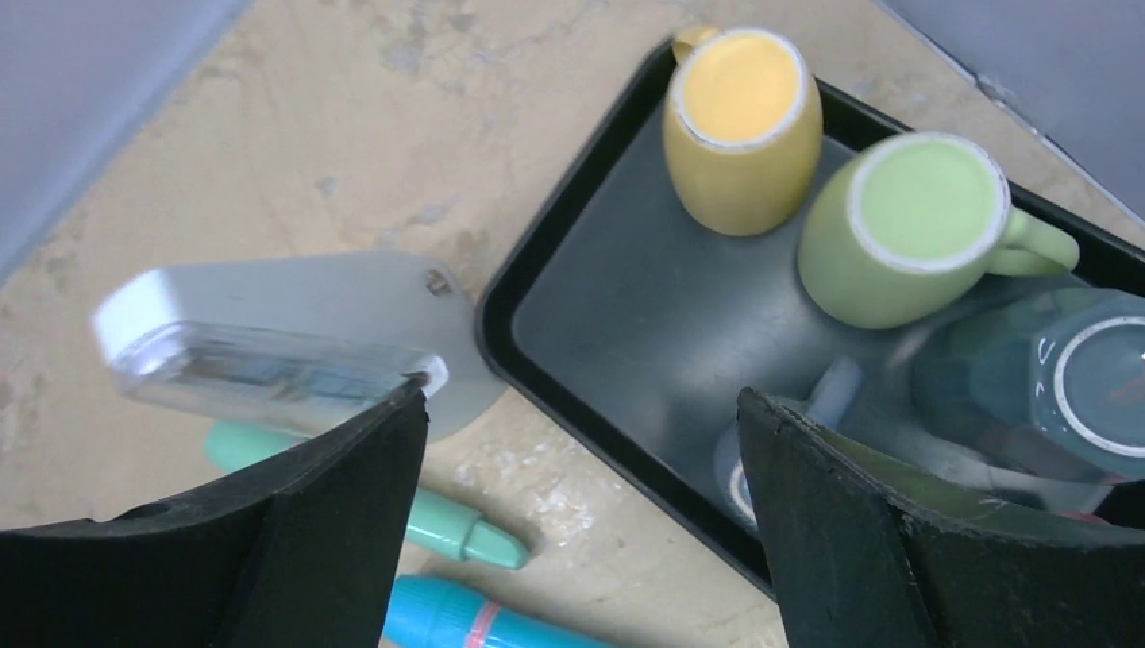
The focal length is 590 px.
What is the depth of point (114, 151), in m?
0.504
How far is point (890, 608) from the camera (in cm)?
7.5
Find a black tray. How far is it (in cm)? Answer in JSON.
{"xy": [646, 313], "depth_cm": 35.7}
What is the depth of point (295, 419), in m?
0.291
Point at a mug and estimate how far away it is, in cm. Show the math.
Position in the image: (741, 111)
Endpoints: (663, 128), (821, 135)
Span in the image = √((821 - 663)² + (135 - 128)²) = 158 px
Real span ≈ 7.1 cm
Depth = focal length × real span / span in the image = 590 × 7.1 / 158 = 26.5 cm
